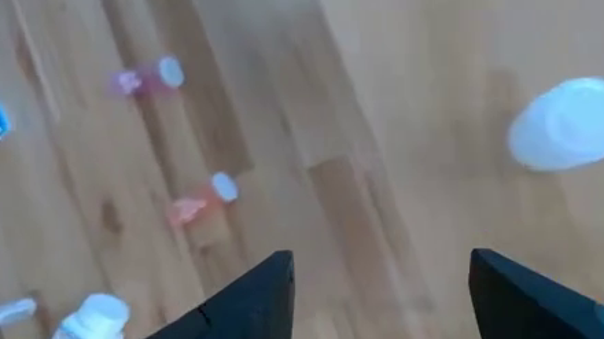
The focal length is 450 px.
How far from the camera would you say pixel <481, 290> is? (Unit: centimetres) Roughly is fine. 9
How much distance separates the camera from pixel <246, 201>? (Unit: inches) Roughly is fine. 16
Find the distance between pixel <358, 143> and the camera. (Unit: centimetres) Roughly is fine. 38
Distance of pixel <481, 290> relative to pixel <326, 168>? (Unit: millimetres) 298
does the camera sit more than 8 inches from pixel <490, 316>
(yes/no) no
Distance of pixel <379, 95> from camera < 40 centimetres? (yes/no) yes
